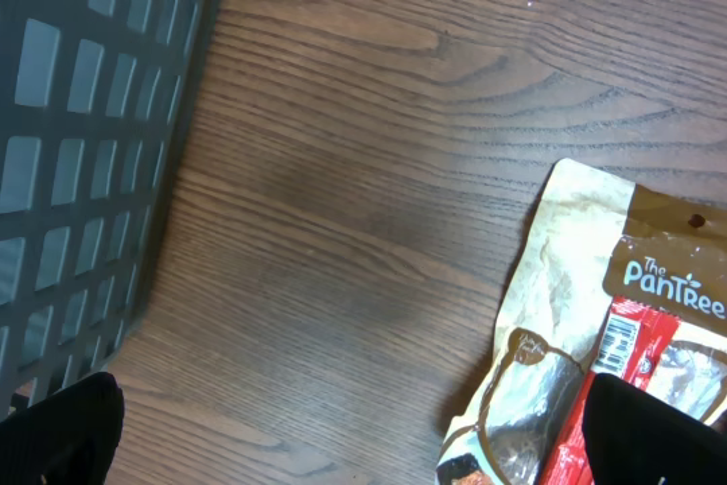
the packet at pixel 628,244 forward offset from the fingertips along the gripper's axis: 13.7 cm.
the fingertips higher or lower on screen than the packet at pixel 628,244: Lower.
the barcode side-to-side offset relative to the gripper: 14.4 cm to the right.
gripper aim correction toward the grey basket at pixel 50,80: 9.3 cm to the left and 5.8 cm up.
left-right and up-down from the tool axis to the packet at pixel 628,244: 15.1 cm to the right and 3.0 cm down.
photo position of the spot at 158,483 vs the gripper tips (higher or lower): Lower.
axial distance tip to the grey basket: 7.6 cm.
